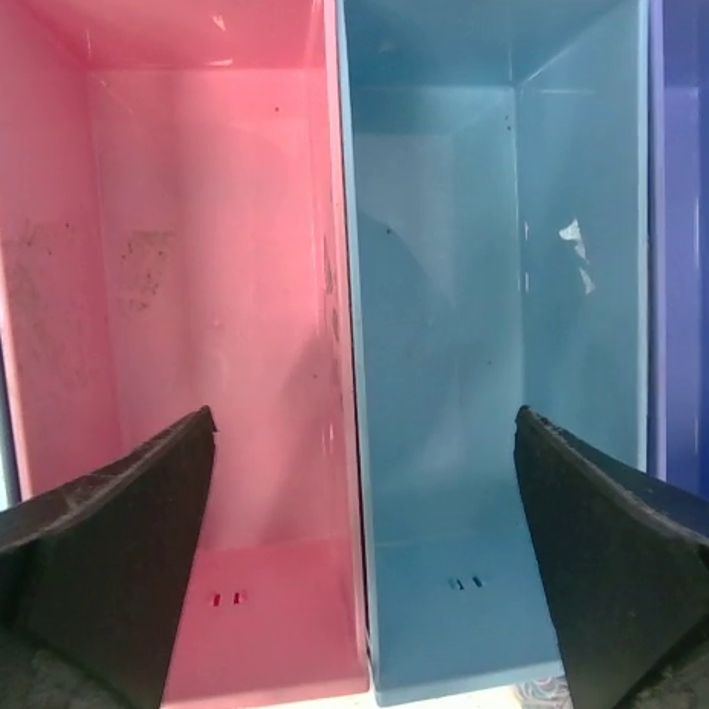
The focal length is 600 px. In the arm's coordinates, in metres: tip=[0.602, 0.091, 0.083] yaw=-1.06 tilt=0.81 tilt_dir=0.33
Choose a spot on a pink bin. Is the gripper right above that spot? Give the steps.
Pink bin: at (159, 283)
Going straight down, the gripper lands at: (362, 428)
Offset right in the picture ~ -0.056 m
Offset up in the picture ~ 0.038 m
Picture right, in the arm's axes = (cos(yaw), sin(yaw)) = (cos(-1.06), sin(-1.06)) = (0.489, -0.872)
Picture up, in the arm's axes = (-sin(yaw), cos(yaw)) = (0.872, 0.489)
Move = offset right * picture right + offset up * picture up = -0.056 * (0.489, -0.872) + 0.038 * (0.872, 0.489) = (0.006, 0.067) m
New position = tip + move = (0.602, 0.091) + (0.006, 0.067) = (0.608, 0.158) m
Length of the move = sqrt(0.006**2 + 0.067**2) = 0.067 m
Lined up (within 0.02 m)? 0.067 >= 0.02, so no
